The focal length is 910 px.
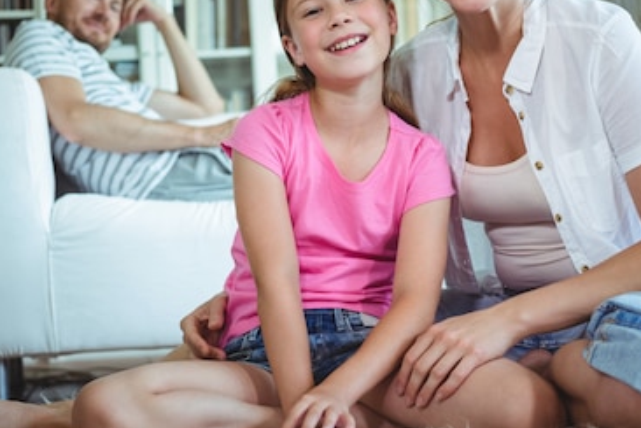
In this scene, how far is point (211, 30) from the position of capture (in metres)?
3.41

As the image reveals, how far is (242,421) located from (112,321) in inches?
32.4

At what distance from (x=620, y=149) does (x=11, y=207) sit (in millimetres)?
1116

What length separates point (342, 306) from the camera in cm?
108

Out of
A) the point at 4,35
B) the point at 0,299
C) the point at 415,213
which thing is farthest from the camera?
the point at 4,35

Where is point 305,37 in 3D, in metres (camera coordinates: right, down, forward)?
(-0.02, -0.22, 1.13)

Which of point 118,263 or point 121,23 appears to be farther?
point 121,23

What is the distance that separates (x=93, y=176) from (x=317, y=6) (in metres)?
0.88

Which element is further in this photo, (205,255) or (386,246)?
(205,255)

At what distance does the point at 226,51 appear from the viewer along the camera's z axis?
3.39 metres

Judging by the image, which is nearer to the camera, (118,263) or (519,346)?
(519,346)

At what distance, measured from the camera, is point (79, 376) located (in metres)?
2.25

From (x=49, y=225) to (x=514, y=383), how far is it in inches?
41.8

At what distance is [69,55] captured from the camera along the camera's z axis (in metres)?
1.94

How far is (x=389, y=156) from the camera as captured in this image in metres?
1.11

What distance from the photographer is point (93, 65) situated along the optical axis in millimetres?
2011

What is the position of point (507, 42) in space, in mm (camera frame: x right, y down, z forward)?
(236, -216, 1155)

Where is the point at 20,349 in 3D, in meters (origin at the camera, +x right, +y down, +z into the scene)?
(-0.55, 0.25, 1.68)

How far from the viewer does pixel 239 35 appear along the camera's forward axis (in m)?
3.42

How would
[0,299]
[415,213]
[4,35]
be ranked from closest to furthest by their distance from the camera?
[415,213]
[0,299]
[4,35]

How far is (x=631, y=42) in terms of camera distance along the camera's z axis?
1.04m

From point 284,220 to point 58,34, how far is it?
1.12 metres

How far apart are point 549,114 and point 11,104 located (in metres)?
1.05
